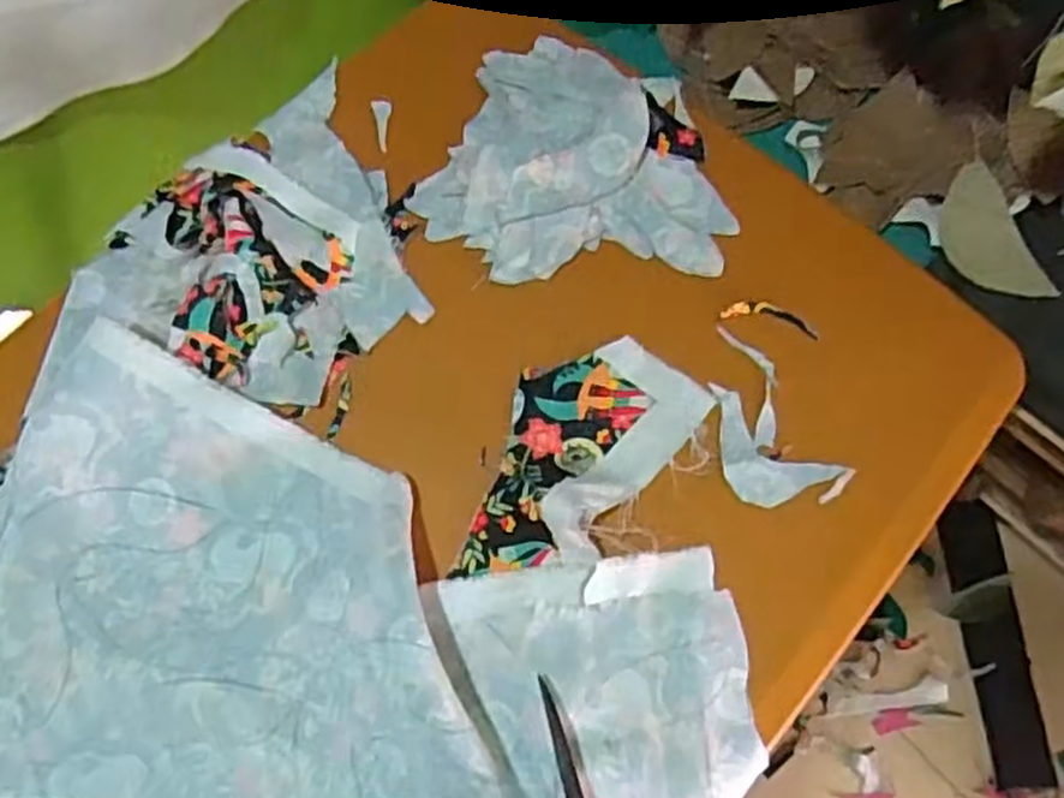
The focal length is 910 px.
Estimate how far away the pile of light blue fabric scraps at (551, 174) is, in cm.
57.9
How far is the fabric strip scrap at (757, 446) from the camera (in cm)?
51.8
